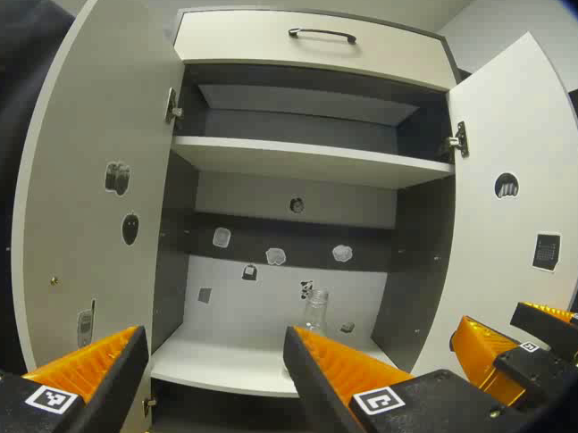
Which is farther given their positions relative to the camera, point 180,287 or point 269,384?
point 180,287

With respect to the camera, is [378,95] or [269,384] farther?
[378,95]

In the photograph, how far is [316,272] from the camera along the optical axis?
0.647 meters

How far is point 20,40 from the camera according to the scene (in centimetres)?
32.4

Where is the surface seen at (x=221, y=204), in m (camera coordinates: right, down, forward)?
(-0.150, -0.030, 0.629)

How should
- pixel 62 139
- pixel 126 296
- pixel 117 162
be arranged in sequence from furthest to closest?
pixel 126 296 > pixel 117 162 > pixel 62 139

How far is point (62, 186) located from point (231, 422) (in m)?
0.595

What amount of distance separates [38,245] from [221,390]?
397 mm

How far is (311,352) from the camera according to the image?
125 millimetres

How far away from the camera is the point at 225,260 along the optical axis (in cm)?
62.5

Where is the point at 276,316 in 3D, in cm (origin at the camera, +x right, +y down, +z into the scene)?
(-1.9, 26.6, 63.5)

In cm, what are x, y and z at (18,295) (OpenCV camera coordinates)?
(-18.7, 7.0, 12.8)

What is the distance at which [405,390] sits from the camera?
0.253ft

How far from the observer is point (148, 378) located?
0.367 m

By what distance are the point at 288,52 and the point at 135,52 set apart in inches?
9.62

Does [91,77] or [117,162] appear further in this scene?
[117,162]

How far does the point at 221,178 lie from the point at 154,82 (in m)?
0.343

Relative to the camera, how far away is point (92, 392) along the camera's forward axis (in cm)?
6.9

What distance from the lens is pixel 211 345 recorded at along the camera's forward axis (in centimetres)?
54.0

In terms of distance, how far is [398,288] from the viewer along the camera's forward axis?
23.23 inches

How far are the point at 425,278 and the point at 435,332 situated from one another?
12.1cm

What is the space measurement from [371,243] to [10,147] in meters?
0.899

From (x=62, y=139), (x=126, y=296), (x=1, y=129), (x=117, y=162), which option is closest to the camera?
(x=62, y=139)
